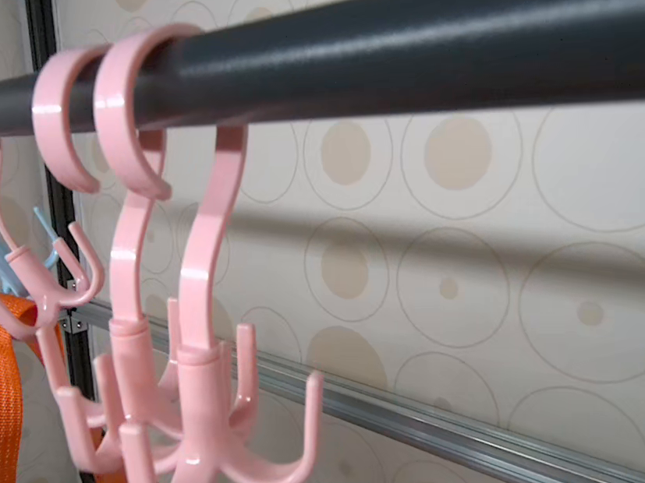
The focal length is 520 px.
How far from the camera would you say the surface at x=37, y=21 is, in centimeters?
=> 78.0 centimeters.
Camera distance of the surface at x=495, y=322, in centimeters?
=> 46.7 centimeters.
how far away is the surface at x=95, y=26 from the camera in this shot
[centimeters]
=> 73.7 centimeters.
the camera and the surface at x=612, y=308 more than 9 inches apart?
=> Yes.
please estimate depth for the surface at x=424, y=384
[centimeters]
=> 51.7 centimeters.
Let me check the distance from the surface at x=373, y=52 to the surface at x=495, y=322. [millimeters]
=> 415 millimeters.
